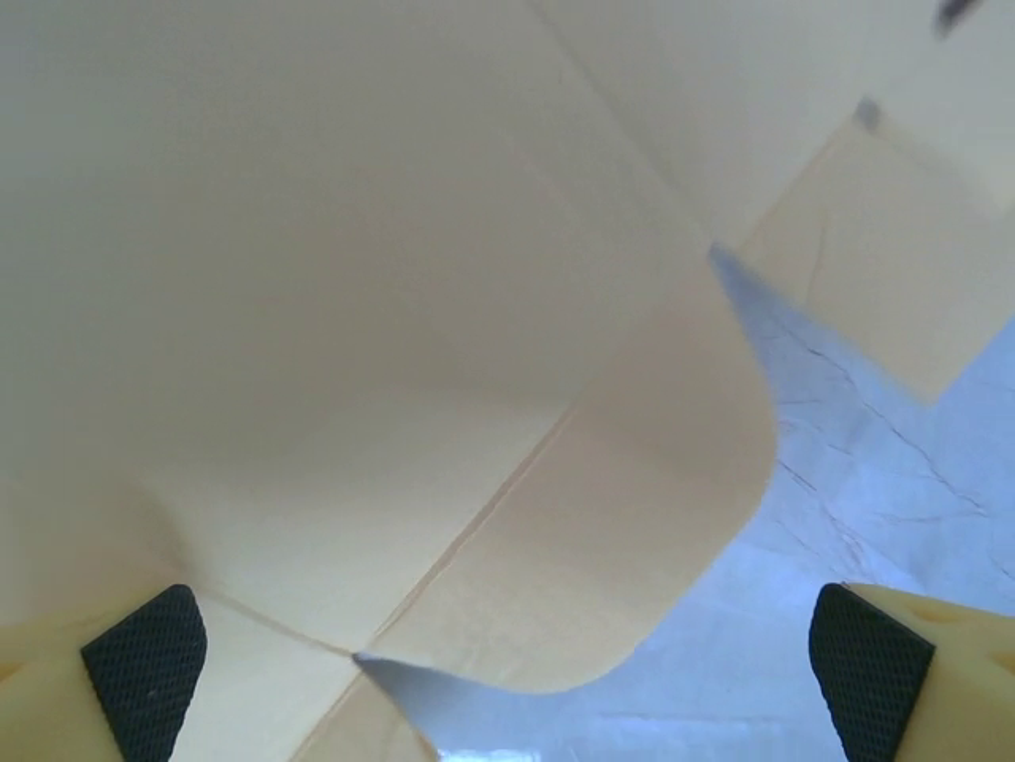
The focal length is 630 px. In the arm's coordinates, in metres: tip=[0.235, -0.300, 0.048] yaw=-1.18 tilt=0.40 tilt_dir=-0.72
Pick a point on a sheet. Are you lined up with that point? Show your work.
Sheet: at (349, 318)
Spot straight below the gripper: (450, 532)
Error right in the picture ~ -0.015 m
Error up in the picture ~ 0.042 m
Picture right, in the arm's axes = (cos(yaw), sin(yaw)) = (cos(-1.18), sin(-1.18)) = (0.381, -0.925)
Picture up, in the arm's axes = (-sin(yaw), cos(yaw)) = (0.925, 0.381)
Move = error right * picture right + error up * picture up = -0.015 * (0.381, -0.925) + 0.042 * (0.925, 0.381) = (0.033, 0.030) m
Goal = tip + move = (0.235, -0.300) + (0.033, 0.030) = (0.268, -0.270) m
Distance to move = sqrt(0.033**2 + 0.030**2) = 0.045 m
Lined up (within 0.02 m)? 0.045 >= 0.02, so no
